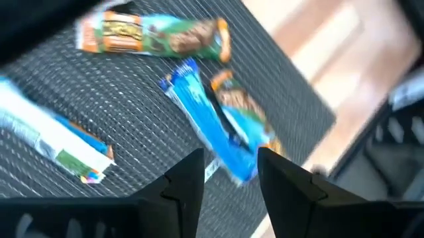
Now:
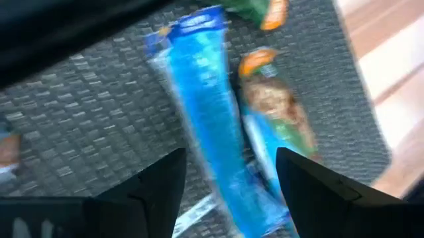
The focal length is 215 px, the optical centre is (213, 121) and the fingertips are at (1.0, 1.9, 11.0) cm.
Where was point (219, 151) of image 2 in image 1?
[211, 132]
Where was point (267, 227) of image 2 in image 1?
[249, 168]
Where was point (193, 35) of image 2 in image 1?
[183, 77]
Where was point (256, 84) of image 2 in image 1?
[223, 92]
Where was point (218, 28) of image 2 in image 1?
[195, 70]
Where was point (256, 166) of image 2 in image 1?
[238, 138]
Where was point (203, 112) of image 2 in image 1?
[198, 114]
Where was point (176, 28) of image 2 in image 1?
[174, 75]
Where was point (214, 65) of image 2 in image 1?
[197, 89]
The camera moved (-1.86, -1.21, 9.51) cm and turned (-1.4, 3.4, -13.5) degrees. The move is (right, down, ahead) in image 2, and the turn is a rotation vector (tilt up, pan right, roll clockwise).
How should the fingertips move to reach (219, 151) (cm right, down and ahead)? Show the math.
In image 1: (211, 132)
Lens distortion: small
With the camera's turn undone = (211, 132) rotated by (1.4, -3.4, 13.5) degrees = (196, 125)
Parallax in y = 125 - 151 = -26 px
Pixels from centre = 125 - 121 = 4 px
Depth = (focal length * move down - pixels from centre * move ahead) / parallax = (215 * (-1.21) - 4 * 9.51) / (-26) = (-260.15 - 38.04) / (-26) = -298.19 / (-26) = 11.5 cm
Right of the camera = (x - centre x) * depth / focal length = (219 - 213) * 11.5 / 215 = 0.3 cm
Down from the camera = (y - centre y) * depth / focal length = (151 - 121) * 11.5 / 215 = 1.6 cm
From the fingertips = (right, down, depth) - fingertips = (0.3, 1.6, 11.5) - (1.0, 1.9, 11.0) = (-0.7, -0.3, 0.5) cm
Would the fingertips close on that exact spot? maybe
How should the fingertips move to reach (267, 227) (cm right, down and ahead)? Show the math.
In image 1: (249, 168)
Lens distortion: small
With the camera's turn undone = (249, 168) rotated by (1.4, -3.4, 13.5) degrees = (225, 168)
Parallax in y = 168 - 227 = -59 px
Pixels from centre = 168 - 121 = 47 px
Depth = (focal length * move down - pixels from centre * move ahead) / parallax = (215 * (-1.21) - 47 * 9.51) / (-59) = (-260.15 - 446.97) / (-59) = -707.12 / (-59) = 12.0 cm
Right of the camera = (x - centre x) * depth / focal length = (267 - 213) * 12.0 / 215 = 3.0 cm
Down from the camera = (y - centre y) * depth / focal length = (227 - 121) * 12.0 / 215 = 5.9 cm
From the fingertips = (right, down, depth) - fingertips = (3.0, 5.9, 12.0) - (1.0, 1.9, 11.0) = (2.0, 4.0, 1.0) cm
Would the fingertips close on that exact spot? no
